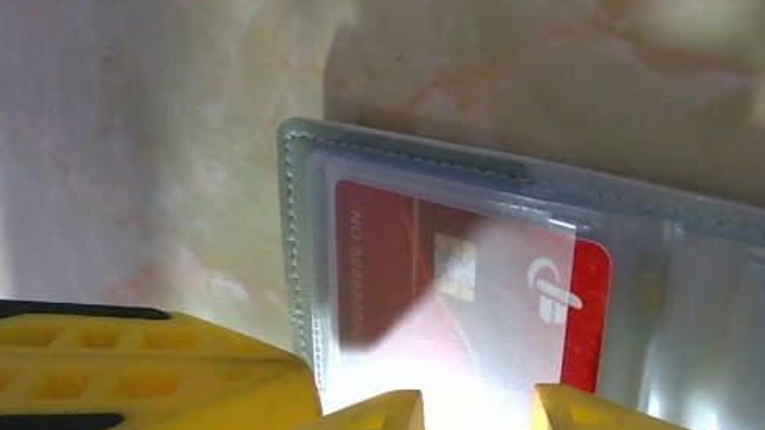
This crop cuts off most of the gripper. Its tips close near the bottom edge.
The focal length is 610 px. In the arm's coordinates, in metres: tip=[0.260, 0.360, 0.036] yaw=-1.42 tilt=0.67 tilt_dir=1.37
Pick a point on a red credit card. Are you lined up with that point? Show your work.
Red credit card: at (491, 298)
Where the gripper would land if lowered straight down: (515, 385)
Error right in the image ≈ -0.004 m
Error up in the image ≈ 0.015 m
Image right, in the arm's axes = (cos(yaw), sin(yaw)) = (cos(-1.42), sin(-1.42)) = (0.150, -0.989)
Image up, in the arm's axes = (-sin(yaw), cos(yaw)) = (0.989, 0.150)
Move = error right * image right + error up * image up = -0.004 * (0.150, -0.989) + 0.015 * (0.989, 0.150) = (0.014, 0.006) m
Goal = tip + move = (0.260, 0.360) + (0.014, 0.006) = (0.274, 0.366) m
Distance to move = sqrt(0.014^2 + 0.006^2) = 0.015 m
Lined up (within 0.02 m)? 0.015 < 0.02, so yes
